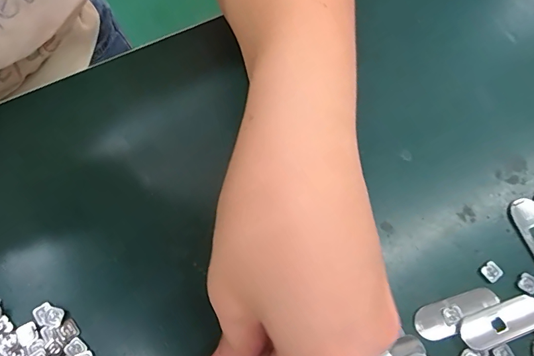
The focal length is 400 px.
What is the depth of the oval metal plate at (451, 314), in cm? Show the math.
Edges: (415, 328), (500, 300)
Physical span ≈ 5.0 cm
Span in pixels = √((500 - 415)² + (328 - 300)²) = 89 px
Depth = focal length × physical span / span in pixels = 400 × 5.0 / 89 = 22.5 cm
